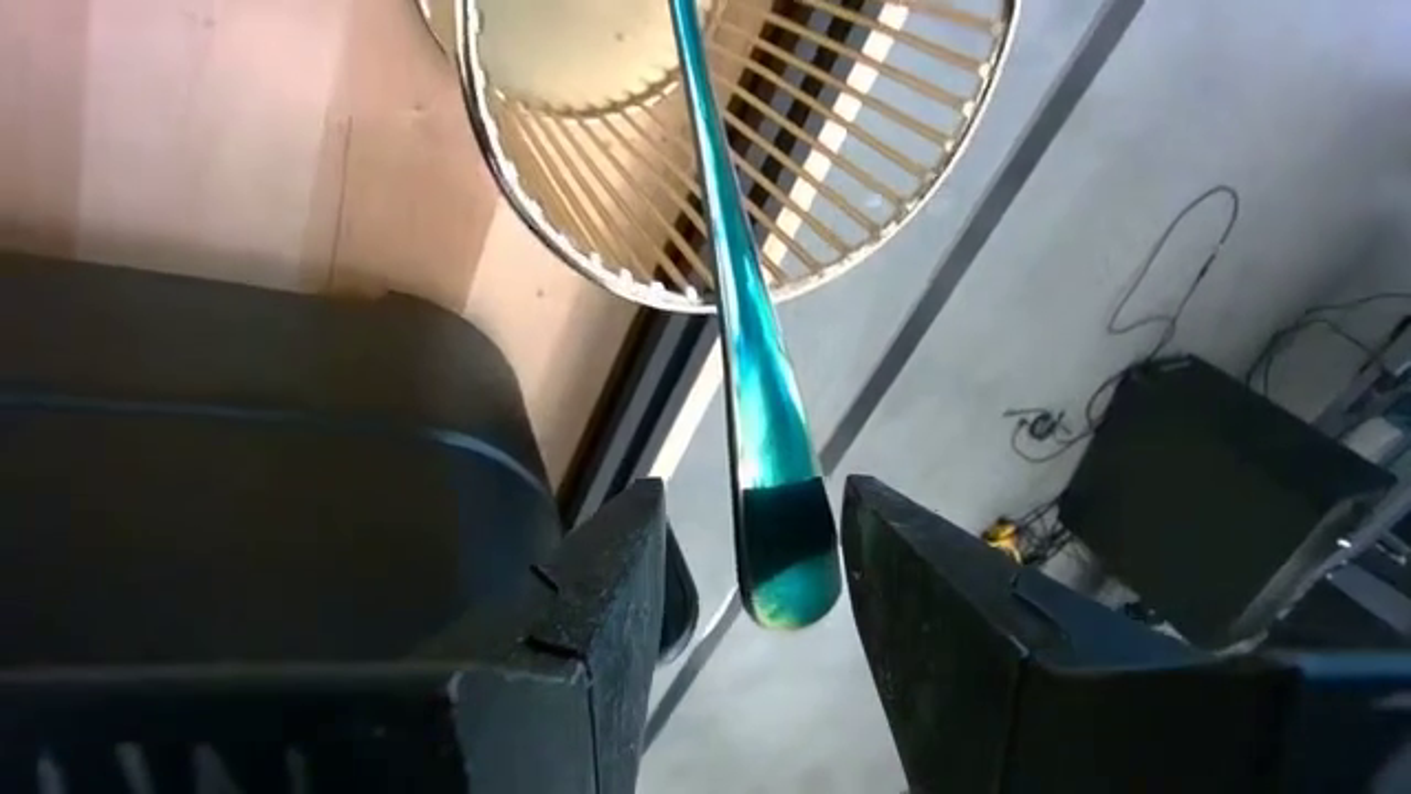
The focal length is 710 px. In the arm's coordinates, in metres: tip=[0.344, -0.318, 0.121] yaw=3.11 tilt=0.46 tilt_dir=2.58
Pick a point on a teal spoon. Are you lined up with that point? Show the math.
Teal spoon: at (759, 477)
Spot straight below the gripper: (763, 518)
Error right in the picture ≈ -0.004 m
Error up in the picture ≈ 0.014 m
Picture right, in the arm's axes = (cos(yaw), sin(yaw)) = (cos(3.11), sin(3.11)) = (-1.000, 0.032)
Picture up, in the arm's axes = (-sin(yaw), cos(yaw)) = (-0.032, -1.000)
Move = error right × picture right + error up × picture up = -0.004 × (-1.000, 0.032) + 0.014 × (-0.032, -1.000) = (0.004, -0.014) m
Goal = tip + move = (0.344, -0.318) + (0.004, -0.014) = (0.348, -0.332) m
Distance to move = √(0.004² + (-0.014)²) = 0.015 m
Lined up (within 0.02 m)? 0.015 < 0.02, so yes
